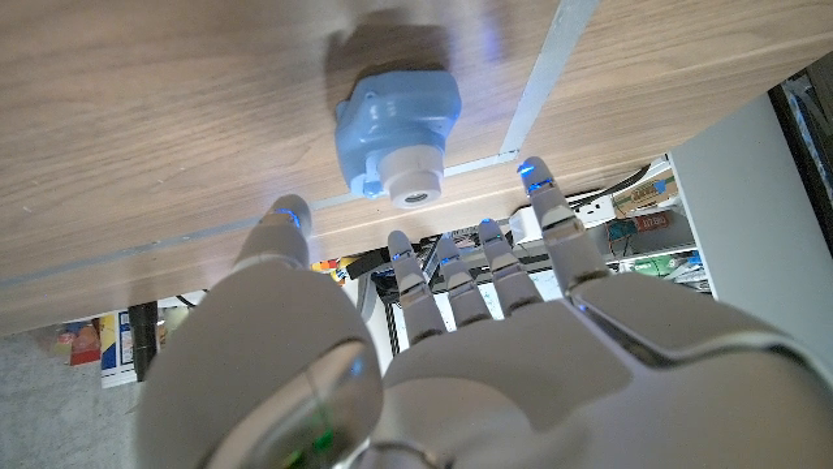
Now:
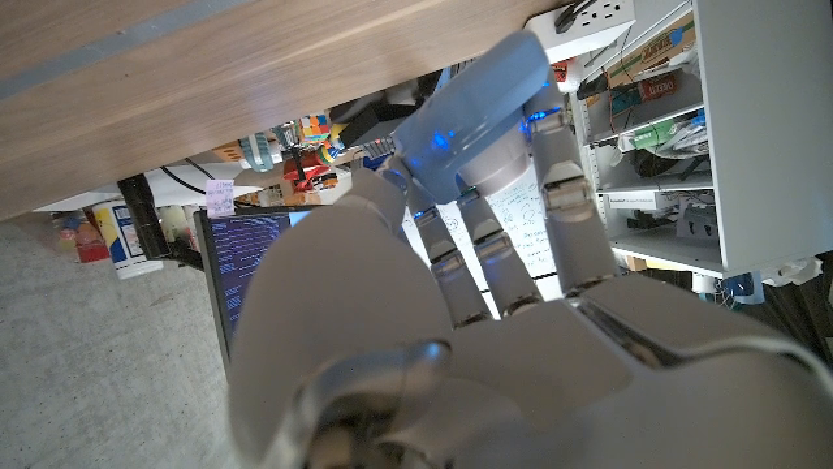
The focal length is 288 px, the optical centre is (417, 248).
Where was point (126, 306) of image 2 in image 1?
[100, 414]
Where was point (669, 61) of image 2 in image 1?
[658, 204]
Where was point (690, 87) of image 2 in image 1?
[682, 224]
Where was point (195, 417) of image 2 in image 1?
out of view
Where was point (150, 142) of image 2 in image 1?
[165, 287]
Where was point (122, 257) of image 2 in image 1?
[112, 364]
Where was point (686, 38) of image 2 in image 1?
[670, 188]
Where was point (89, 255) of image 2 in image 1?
[80, 358]
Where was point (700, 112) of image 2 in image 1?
[695, 252]
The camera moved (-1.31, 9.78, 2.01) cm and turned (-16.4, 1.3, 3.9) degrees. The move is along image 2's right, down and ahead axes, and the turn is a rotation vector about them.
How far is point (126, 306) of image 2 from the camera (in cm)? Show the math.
In image 1: (100, 414)
Lens distortion: small, but non-square pixels can throw off triangulation
Estimated depth ≈ 101.7 cm
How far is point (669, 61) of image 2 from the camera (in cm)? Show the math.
In image 1: (658, 204)
Lens distortion: small, but non-square pixels can throw off triangulation
Estimated depth ≈ 126.1 cm
